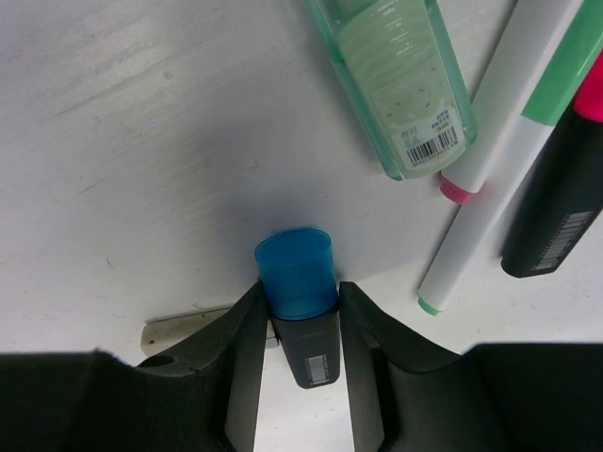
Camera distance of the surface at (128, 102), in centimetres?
9.1
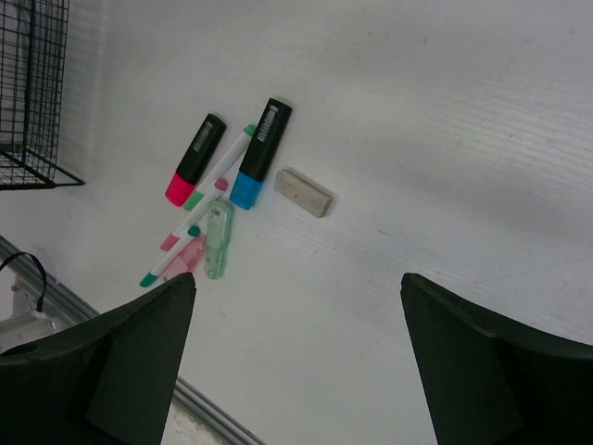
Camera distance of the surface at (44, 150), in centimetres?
51.0
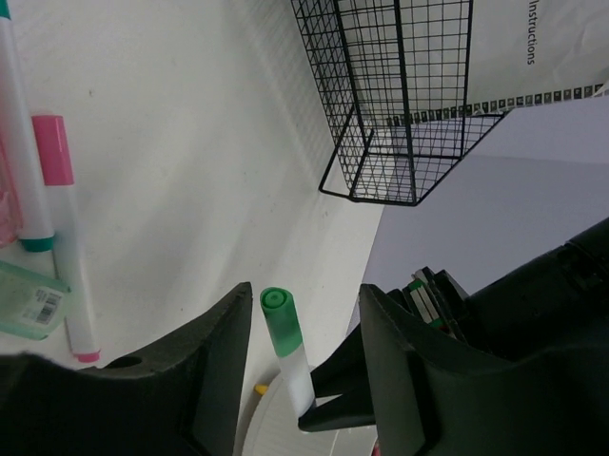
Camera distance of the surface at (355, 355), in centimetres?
19.0
